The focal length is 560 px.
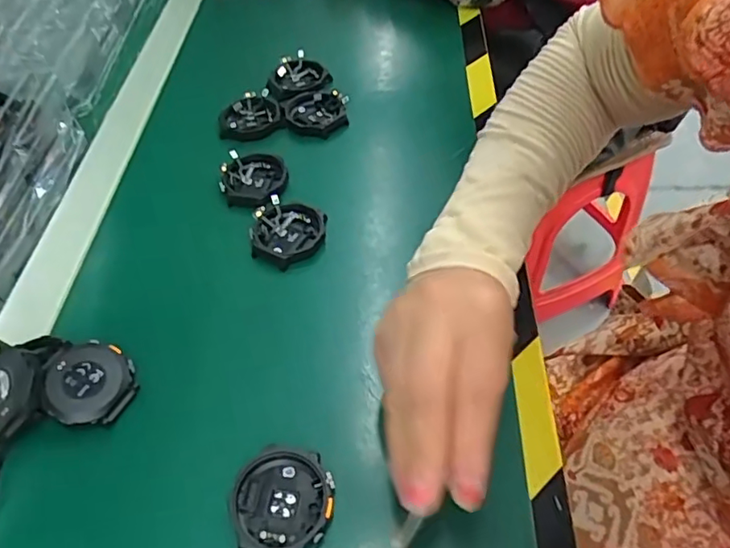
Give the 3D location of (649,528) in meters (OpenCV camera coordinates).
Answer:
(0.163, 0.146, 0.336)

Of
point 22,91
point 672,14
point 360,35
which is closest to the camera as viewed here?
point 672,14

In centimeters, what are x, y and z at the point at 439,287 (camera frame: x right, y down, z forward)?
(3.3, 0.6, 25.3)

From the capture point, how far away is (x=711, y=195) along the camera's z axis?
1.469 metres

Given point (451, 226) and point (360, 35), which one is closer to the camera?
point (451, 226)

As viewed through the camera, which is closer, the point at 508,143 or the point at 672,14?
the point at 672,14

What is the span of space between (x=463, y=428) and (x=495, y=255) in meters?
0.104

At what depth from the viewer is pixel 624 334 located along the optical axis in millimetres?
460

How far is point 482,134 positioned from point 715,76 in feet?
0.475

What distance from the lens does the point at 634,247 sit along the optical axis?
296 millimetres

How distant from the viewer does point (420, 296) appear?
0.252 m

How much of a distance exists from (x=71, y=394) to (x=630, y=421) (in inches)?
13.50

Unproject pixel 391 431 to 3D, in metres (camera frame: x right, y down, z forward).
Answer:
(0.011, 0.067, 0.241)

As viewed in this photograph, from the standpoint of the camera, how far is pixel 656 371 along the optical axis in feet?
1.300

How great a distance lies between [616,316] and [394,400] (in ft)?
1.011

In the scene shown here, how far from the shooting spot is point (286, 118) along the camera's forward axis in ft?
1.509

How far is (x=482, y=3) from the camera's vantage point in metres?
0.558

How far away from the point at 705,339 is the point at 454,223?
17.3 cm

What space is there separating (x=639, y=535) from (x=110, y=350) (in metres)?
0.326

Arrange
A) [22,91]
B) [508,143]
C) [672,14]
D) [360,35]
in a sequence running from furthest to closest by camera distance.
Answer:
[360,35] → [22,91] → [508,143] → [672,14]

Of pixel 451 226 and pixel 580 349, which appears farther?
pixel 580 349

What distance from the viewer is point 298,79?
50.3 cm

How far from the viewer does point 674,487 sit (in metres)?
0.334
